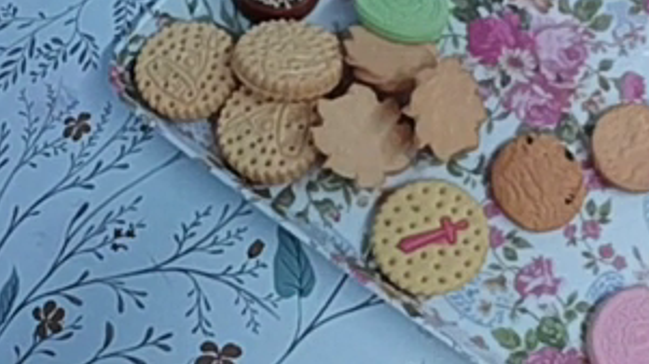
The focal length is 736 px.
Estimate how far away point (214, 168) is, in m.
0.301
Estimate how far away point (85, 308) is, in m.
0.297
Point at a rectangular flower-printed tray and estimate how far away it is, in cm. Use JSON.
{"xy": [548, 66], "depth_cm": 32.2}
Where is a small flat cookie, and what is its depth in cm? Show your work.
Location: (289, 59)
Edge pixels: (232, 62), (343, 62)
Size in pixels = 343 - 232 = 111 px
Actual size ≈ 4.7 cm
Depth = focal length × actual size / size in pixels = 736 × 4.7 / 111 = 31.2 cm
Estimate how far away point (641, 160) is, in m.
0.292
